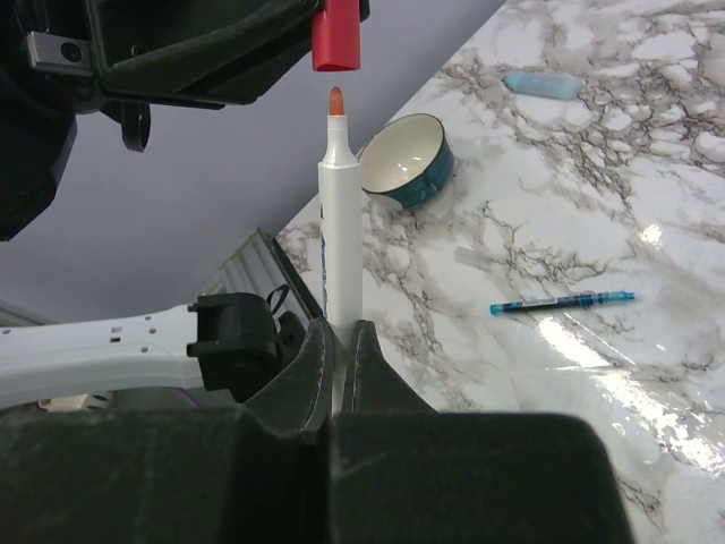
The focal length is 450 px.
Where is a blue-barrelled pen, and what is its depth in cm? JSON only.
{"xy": [587, 299], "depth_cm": 36.5}
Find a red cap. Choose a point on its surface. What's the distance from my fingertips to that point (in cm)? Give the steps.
Where the fingertips would meet: at (347, 333), depth ~ 14.9 cm
Red cap: at (335, 25), depth ~ 10.8 cm
Ahead = object depth - fingertip depth = 10.8 - 14.9 = -4.1 cm
Right of the fingertips ~ -0.1 cm
Down from the fingertips ~ -8.1 cm
Distance = sqrt(ahead**2 + right**2 + down**2) = sqrt((-4.1)**2 + (-0.1)**2 + (-8.1)**2) = 9.1 cm
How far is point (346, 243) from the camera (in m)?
0.13
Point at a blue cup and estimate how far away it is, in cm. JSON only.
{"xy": [406, 161], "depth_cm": 53.0}
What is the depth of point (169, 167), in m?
0.59
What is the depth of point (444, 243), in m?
0.48
